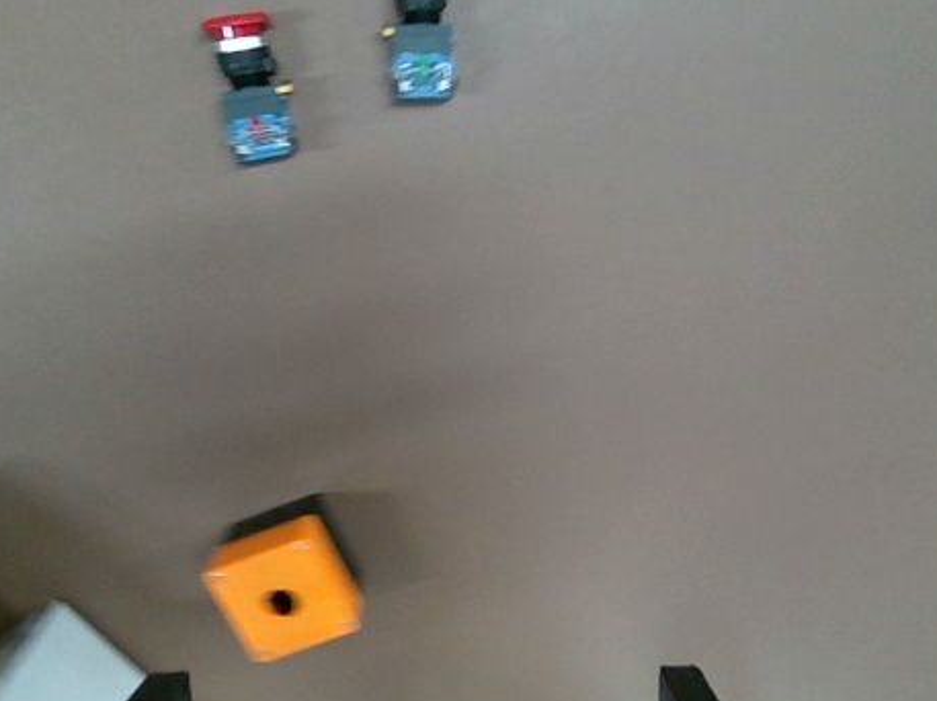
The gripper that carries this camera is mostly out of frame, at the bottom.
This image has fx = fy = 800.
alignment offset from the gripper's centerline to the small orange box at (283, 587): left by 11.2 centimeters; down by 10.5 centimeters
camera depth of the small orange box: 51.5 centimeters
